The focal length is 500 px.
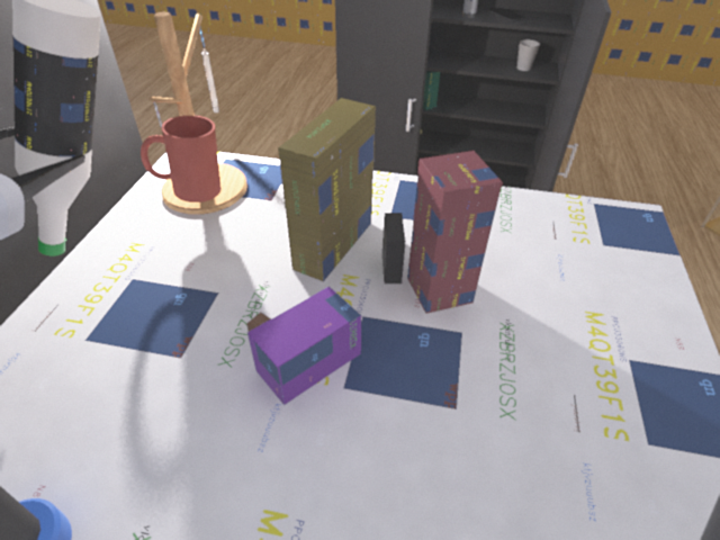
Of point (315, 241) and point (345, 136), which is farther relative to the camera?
point (315, 241)

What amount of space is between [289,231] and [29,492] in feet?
1.396

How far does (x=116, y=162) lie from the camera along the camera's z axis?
0.989m

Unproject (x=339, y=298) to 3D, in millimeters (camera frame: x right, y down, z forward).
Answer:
(-26, 36, 621)

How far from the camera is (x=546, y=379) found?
2.067 feet

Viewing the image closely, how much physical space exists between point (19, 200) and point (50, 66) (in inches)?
5.95

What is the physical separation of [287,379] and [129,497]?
19.9 centimetres

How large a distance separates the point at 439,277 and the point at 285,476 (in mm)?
309

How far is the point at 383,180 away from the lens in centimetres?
95.5

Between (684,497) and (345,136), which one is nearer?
(684,497)

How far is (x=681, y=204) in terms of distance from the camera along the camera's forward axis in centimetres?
231.6

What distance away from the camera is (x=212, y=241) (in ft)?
2.690

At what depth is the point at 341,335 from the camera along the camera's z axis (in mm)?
598

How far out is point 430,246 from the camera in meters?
0.640

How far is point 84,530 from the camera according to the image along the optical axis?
1.626 feet

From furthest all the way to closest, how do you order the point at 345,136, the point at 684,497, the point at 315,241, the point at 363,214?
the point at 363,214 > the point at 315,241 > the point at 345,136 > the point at 684,497

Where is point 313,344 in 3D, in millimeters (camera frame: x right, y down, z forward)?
(-53, 86, 569)

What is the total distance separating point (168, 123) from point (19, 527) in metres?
0.537

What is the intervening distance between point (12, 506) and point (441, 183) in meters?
0.517

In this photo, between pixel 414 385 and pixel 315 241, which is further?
pixel 315 241

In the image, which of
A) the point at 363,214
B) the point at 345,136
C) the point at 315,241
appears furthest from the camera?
the point at 363,214

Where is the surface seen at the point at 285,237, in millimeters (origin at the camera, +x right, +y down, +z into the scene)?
(-124, -53, 828)

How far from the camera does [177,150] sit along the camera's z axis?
28.23 inches
